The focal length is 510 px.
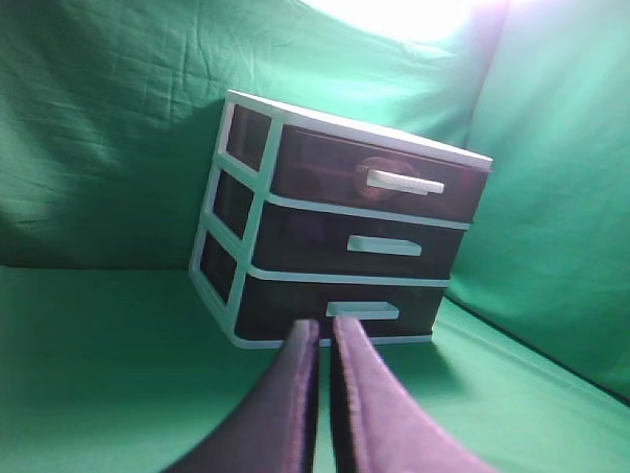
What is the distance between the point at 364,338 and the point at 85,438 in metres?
0.41

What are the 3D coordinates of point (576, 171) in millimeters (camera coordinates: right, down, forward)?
(416, -103, 817)

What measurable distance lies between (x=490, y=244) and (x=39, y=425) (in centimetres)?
76.9

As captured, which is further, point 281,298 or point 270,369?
point 281,298

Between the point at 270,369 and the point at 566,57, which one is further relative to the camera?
the point at 566,57

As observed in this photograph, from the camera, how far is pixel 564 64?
83.9 cm

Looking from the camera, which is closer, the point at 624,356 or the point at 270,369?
the point at 270,369

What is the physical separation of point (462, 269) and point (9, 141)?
778 millimetres

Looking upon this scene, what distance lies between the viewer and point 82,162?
2.223ft

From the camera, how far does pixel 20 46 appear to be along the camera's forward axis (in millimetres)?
601

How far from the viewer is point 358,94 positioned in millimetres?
856

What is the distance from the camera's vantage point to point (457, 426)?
0.59 meters

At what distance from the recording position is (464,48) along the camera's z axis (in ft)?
3.04

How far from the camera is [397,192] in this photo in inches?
26.36

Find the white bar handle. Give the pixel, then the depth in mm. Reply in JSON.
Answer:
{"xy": [404, 182], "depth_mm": 652}

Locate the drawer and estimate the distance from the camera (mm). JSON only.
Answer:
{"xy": [330, 169], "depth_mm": 616}

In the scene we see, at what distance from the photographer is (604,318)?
30.59 inches

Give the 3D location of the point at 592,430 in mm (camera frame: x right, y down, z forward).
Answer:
(352, 245, 660)

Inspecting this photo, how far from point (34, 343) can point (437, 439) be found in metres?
0.56
